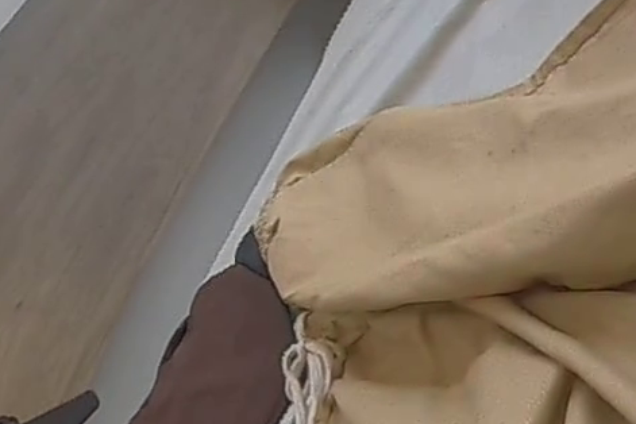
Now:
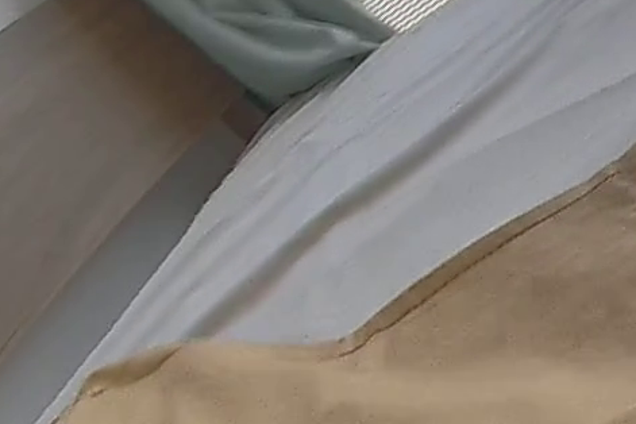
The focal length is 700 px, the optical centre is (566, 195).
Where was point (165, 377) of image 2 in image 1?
[359, 149]
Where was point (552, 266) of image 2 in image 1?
out of view
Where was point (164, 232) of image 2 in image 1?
[298, 70]
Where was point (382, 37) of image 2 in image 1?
out of view
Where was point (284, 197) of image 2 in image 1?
[417, 2]
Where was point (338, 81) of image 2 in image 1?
out of view
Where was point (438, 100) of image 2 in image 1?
out of view
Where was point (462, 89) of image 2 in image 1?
out of view
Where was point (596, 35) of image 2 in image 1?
out of view
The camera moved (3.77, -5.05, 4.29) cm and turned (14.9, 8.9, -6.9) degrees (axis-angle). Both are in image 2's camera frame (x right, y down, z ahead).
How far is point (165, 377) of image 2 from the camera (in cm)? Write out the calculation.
Match in image 1: (359, 149)
Lens distortion: too large to triangulate
Depth by eye ~ 41.1 cm
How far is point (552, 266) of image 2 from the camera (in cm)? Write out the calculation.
Match in image 1: out of view, so can't triangulate
Depth by eye ~ 33.4 cm
